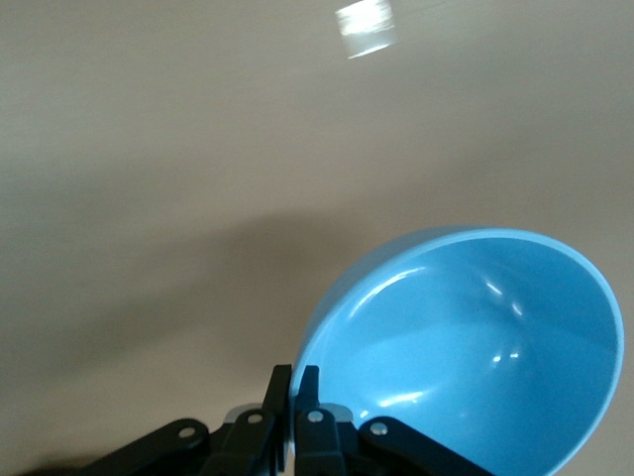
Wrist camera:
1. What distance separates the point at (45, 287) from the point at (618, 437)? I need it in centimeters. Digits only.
62.2
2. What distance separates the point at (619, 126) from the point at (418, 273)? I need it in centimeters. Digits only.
28.3
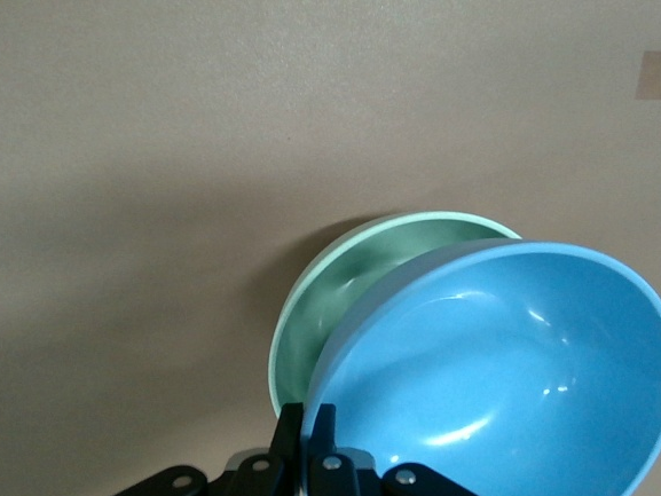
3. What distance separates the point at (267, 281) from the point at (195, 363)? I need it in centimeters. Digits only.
5.8
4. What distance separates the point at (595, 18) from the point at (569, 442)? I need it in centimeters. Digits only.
20.1
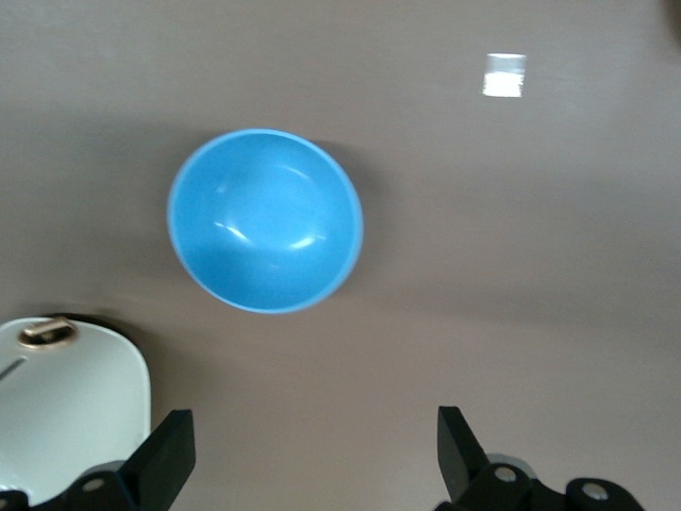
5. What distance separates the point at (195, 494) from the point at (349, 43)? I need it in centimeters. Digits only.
47.1
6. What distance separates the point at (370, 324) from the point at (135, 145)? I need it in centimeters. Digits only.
24.8
